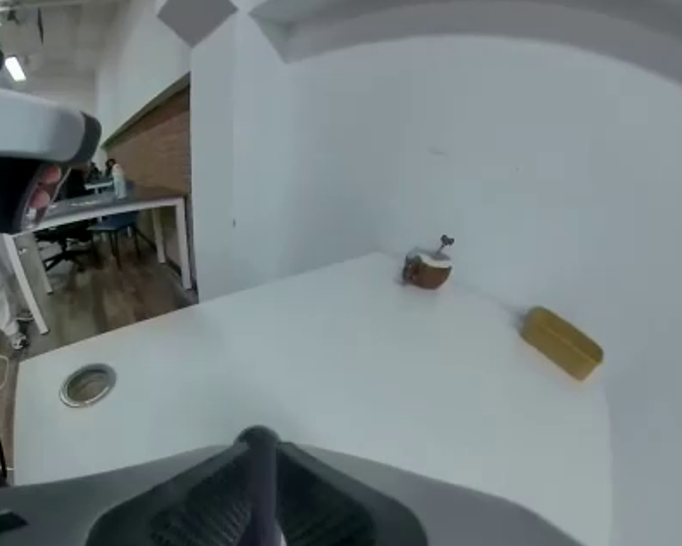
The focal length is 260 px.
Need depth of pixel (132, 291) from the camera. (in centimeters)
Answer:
168.6
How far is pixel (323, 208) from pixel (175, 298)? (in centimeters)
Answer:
150.6
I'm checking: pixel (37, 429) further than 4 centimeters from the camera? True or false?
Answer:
true
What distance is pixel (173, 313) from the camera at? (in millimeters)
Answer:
325
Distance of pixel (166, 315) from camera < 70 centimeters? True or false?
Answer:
true
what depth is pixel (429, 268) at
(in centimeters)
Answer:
56.0
